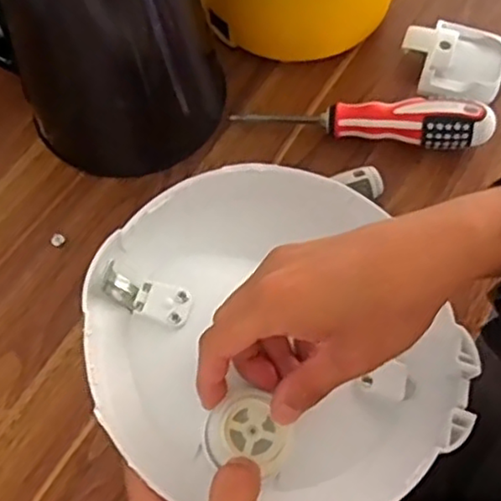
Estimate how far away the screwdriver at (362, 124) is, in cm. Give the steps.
Edges: (231, 114), (493, 136)
Physical size across the line of sight: about 18.9 cm
Size in pixels = sqrt((493 - 231)^2 + (136 - 114)^2) = 263 px
Focal length: about 660 px
Distance from the camera = focal length * physical size / size in pixels = 660 * 18.9 / 263 = 47.4 cm
